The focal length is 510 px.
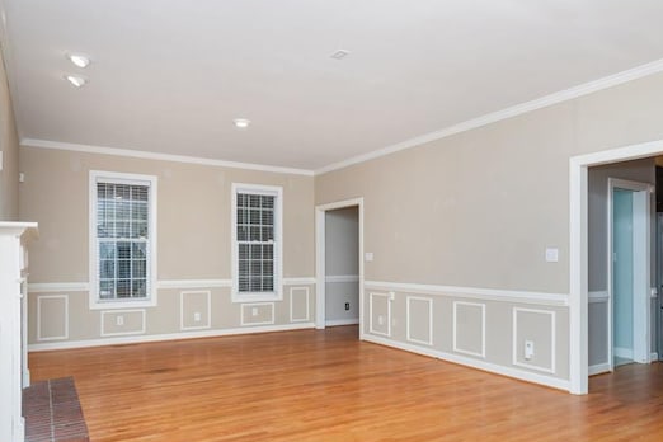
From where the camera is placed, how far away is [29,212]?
6342 millimetres

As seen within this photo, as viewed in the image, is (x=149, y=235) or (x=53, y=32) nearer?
(x=53, y=32)

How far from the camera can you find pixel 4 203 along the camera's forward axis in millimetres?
3771

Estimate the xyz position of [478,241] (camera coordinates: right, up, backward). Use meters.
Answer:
(1.55, -0.22, -5.43)

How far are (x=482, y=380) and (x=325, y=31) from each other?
3484mm

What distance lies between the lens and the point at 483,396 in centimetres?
431

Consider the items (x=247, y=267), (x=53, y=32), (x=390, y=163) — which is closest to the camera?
(x=53, y=32)

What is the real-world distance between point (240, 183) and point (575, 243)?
4.95m

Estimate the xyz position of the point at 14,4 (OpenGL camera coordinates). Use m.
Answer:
(-1.84, 1.25, -2.98)

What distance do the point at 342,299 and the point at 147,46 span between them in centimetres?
604

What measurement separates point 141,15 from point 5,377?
2.28 meters

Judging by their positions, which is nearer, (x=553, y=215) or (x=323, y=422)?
(x=323, y=422)

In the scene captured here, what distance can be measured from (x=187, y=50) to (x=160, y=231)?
406 centimetres

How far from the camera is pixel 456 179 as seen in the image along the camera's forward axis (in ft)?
18.8

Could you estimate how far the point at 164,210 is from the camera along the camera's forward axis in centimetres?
723

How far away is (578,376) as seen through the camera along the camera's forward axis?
4367 millimetres

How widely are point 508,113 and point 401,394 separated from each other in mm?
2888

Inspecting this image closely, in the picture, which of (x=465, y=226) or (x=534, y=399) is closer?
(x=534, y=399)

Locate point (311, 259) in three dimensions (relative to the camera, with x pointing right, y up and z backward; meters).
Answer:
(-0.33, -0.65, -8.46)

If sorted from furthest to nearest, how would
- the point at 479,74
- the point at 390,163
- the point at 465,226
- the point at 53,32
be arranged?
the point at 390,163 > the point at 465,226 > the point at 479,74 > the point at 53,32

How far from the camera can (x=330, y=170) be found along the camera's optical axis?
26.6 feet

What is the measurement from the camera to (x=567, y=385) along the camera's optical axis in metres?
4.45

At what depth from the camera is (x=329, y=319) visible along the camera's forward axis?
28.3ft
